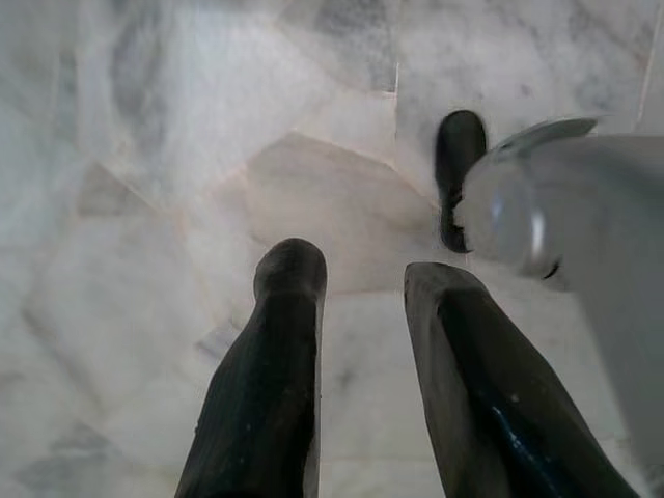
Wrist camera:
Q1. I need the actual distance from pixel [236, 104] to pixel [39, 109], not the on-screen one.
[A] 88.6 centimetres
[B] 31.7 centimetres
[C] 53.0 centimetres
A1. [B] 31.7 centimetres

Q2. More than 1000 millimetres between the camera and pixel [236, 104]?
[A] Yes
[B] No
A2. [B] No

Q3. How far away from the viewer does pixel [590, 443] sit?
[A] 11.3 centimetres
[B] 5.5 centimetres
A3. [B] 5.5 centimetres

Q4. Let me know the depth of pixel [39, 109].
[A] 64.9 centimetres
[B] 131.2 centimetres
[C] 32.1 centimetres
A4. [A] 64.9 centimetres

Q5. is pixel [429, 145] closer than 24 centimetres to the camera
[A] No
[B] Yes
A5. [A] No

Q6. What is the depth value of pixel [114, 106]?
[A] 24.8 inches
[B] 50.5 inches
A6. [A] 24.8 inches

